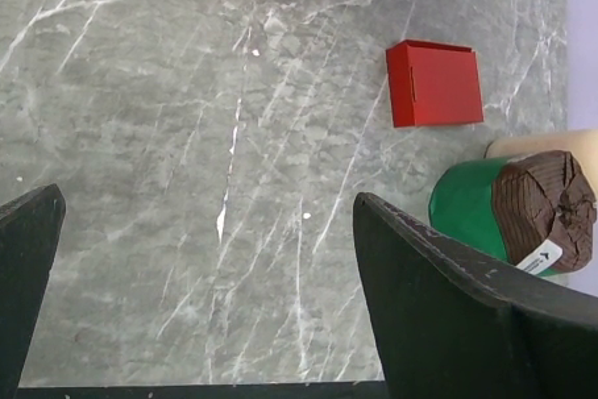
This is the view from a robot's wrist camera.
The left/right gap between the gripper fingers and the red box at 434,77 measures 21.3 cm to the right.
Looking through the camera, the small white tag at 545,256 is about 44.7 cm away.
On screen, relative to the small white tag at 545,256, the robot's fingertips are higher.
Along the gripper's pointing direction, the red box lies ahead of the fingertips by 30.3 cm.
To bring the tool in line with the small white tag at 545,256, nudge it right.
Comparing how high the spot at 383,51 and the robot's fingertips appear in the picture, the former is higher.
